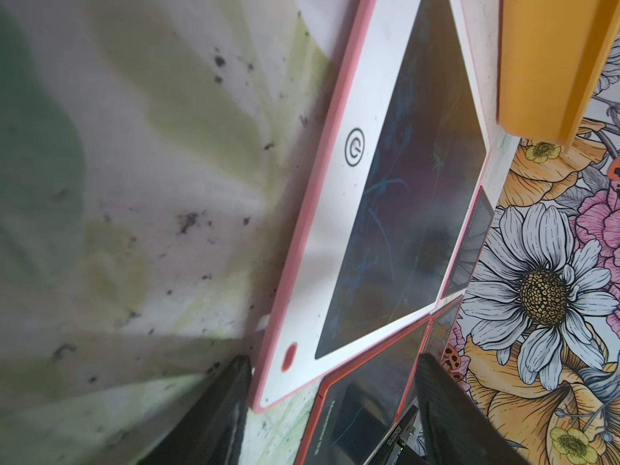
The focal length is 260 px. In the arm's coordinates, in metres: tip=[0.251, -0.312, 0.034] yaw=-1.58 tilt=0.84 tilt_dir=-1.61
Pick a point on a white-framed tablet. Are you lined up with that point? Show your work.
White-framed tablet: pixel (401, 160)
Going straight down, the gripper lands at: (303, 340)
Error right in the picture ≈ 0.071 m
Error up in the picture ≈ 0.054 m
Picture right, in the arm's axes = (cos(yaw), sin(yaw)) = (cos(-1.58), sin(-1.58)) = (-0.009, -1.000)
Picture up, in the arm's axes = (-sin(yaw), cos(yaw)) = (1.000, -0.009)
Move = error right × picture right + error up × picture up = 0.071 × (-0.009, -1.000) + 0.054 × (1.000, -0.009) = (0.053, -0.071) m
Target = tip + move = (0.251, -0.312) + (0.053, -0.071) = (0.304, -0.383) m
Length of the move = √(0.053² + (-0.071)²) = 0.089 m
Lined up (within 0.02 m)? 0.089 ≥ 0.02, so no
